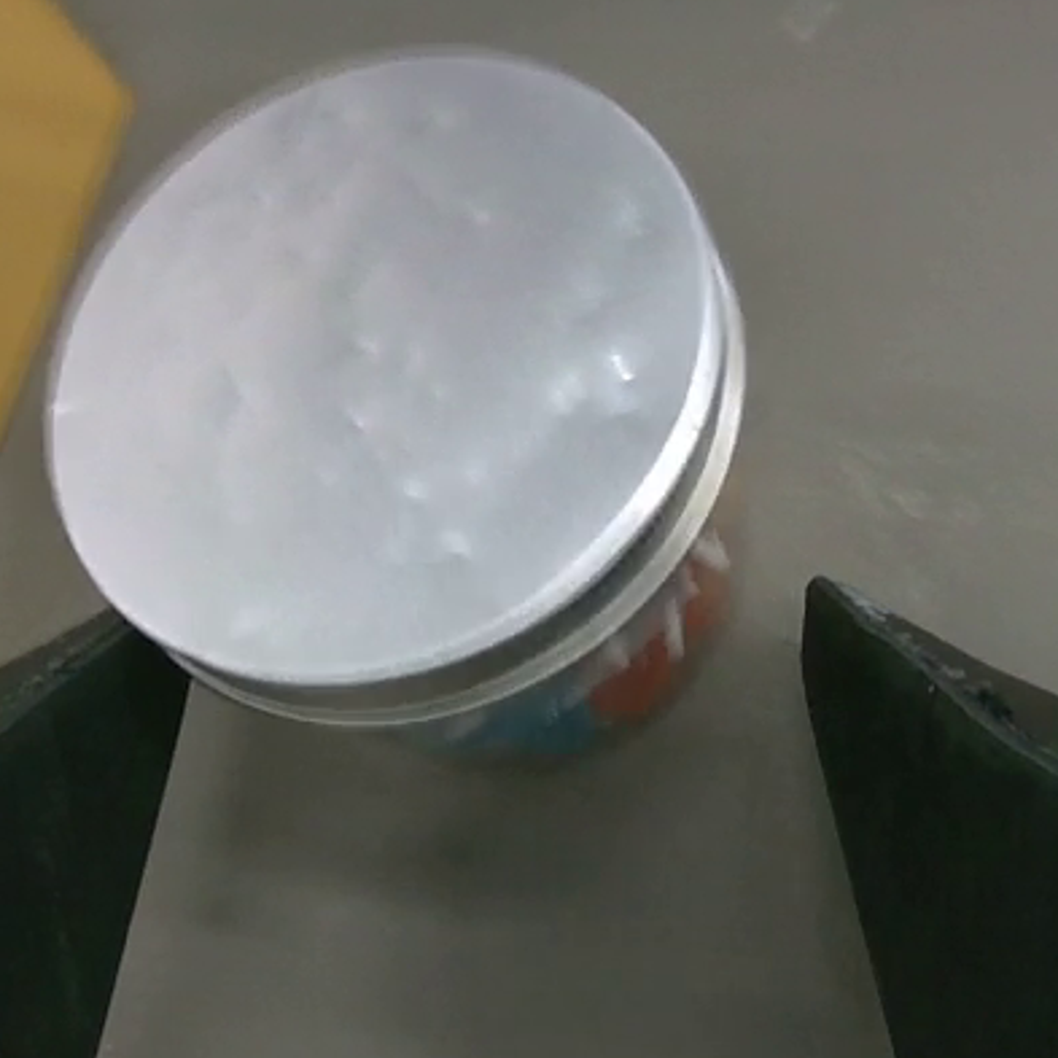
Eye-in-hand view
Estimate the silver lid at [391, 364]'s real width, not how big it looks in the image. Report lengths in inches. Best guess: 2.8 inches.
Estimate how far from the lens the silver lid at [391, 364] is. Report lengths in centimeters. About 10.4 centimeters from the camera.
